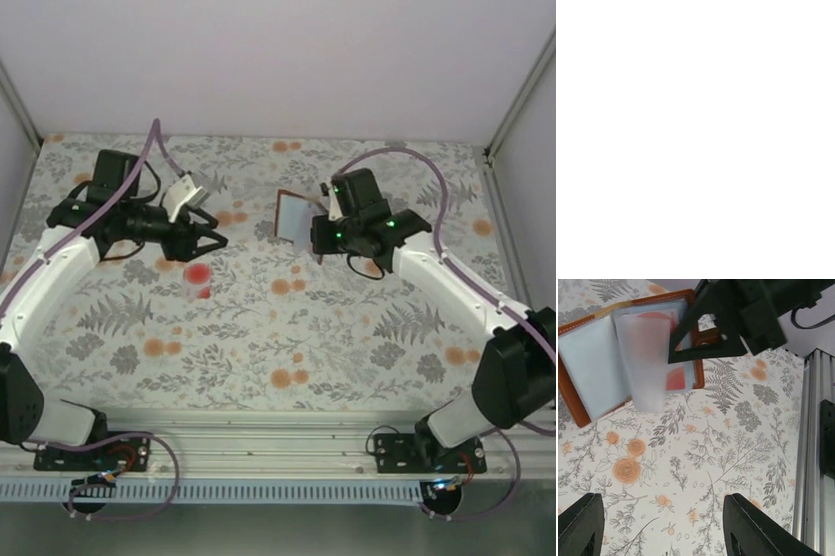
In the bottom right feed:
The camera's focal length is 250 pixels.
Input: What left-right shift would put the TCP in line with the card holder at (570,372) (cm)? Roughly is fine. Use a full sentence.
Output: I need to move sideways to line up with the card holder at (570,372), and the move is 8 centimetres left.
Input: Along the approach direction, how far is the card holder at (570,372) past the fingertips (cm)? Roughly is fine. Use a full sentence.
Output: Along the tool axis, the card holder at (570,372) sits beyond the tool tip by 15 centimetres.
